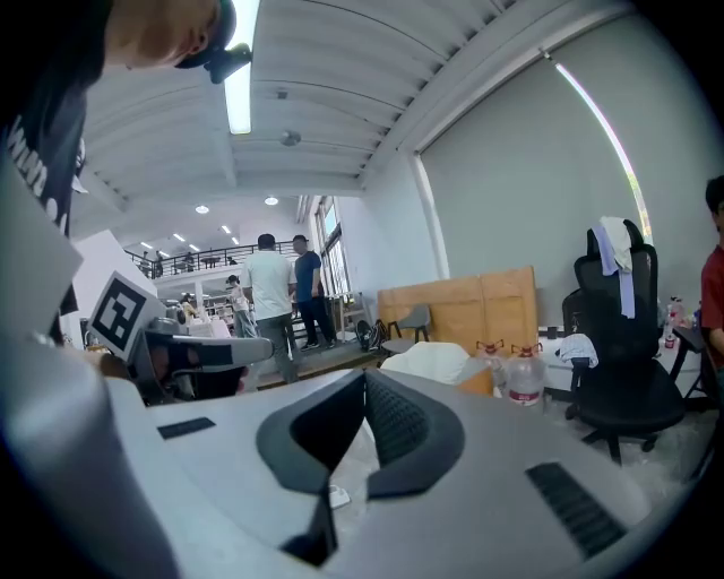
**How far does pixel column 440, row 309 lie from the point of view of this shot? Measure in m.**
1.618 m

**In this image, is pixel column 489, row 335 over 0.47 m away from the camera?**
yes

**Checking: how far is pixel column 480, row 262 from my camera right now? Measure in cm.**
139.9 cm

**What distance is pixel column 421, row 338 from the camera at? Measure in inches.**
62.9 in

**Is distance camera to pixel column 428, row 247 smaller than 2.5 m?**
yes

